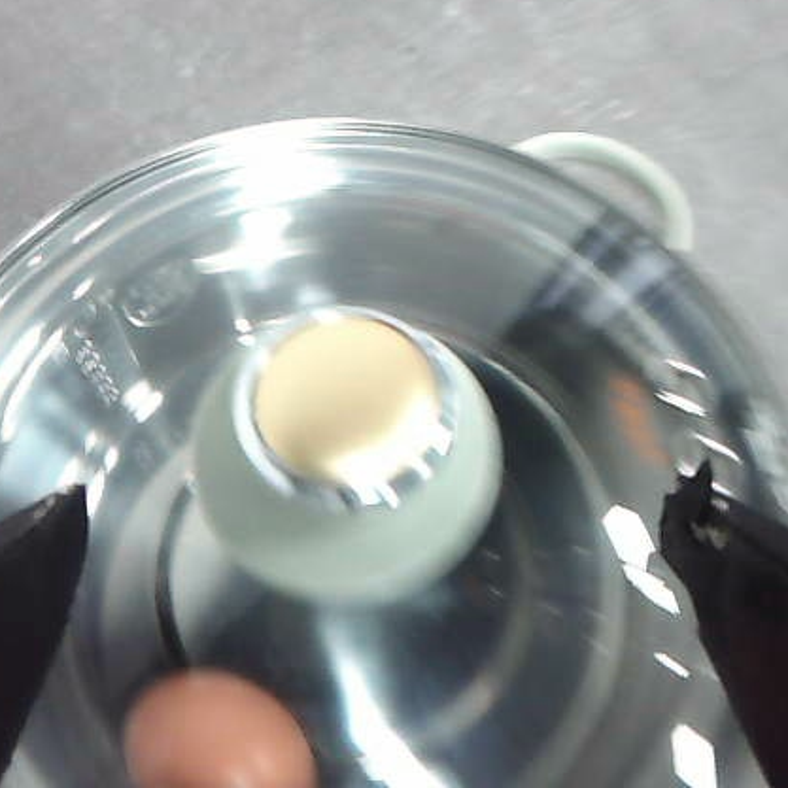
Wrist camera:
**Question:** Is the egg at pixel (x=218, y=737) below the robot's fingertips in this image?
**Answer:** Yes.

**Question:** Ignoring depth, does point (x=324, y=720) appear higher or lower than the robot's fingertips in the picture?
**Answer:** Lower.

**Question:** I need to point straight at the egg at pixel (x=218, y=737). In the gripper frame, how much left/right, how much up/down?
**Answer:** 4.6 centimetres left; 12.2 centimetres down.

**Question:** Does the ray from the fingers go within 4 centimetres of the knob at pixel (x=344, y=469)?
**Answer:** Yes.

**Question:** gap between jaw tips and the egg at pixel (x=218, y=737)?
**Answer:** ~15.0 centimetres.

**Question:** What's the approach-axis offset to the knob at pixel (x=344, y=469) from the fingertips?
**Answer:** ~4.3 centimetres.

